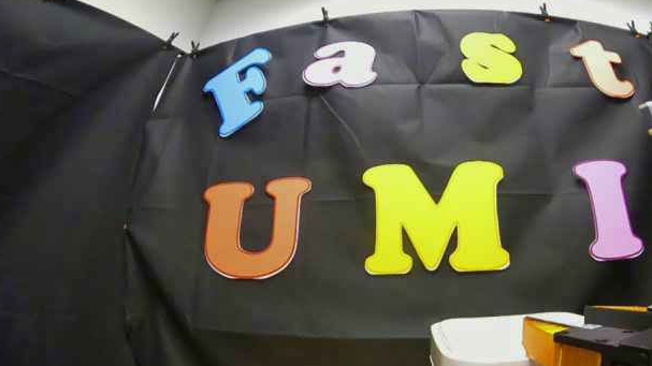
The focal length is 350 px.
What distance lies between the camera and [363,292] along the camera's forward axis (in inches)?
30.73

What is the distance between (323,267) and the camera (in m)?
0.830

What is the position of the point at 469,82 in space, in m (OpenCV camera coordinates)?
(0.409, -0.369, 0.940)

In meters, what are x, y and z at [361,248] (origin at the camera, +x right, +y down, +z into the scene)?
(0.087, 0.185, 0.837)

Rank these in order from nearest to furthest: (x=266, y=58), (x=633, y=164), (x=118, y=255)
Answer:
(x=633, y=164) < (x=118, y=255) < (x=266, y=58)

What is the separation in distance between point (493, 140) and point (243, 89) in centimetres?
81.7

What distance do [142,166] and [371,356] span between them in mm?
962

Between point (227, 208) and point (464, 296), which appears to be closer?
point (464, 296)

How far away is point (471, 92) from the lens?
3.019ft

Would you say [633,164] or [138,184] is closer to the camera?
[633,164]

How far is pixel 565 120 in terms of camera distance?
81.3 centimetres

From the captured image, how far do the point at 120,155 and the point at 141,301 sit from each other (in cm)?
51.9

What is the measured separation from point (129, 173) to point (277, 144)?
1.649 ft

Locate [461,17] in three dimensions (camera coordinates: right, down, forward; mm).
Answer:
(429, -707, 1036)

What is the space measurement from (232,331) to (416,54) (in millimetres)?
1070

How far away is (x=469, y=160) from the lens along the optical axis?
86.4 cm

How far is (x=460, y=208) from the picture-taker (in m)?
0.823

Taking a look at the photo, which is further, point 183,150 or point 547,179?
point 183,150

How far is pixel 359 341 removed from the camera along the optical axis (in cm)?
71.4

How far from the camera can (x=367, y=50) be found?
1081 millimetres

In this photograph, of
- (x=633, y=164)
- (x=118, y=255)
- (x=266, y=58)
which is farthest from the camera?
(x=266, y=58)

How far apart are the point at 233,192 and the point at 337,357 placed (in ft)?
1.949

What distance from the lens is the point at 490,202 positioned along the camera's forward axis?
0.814 metres
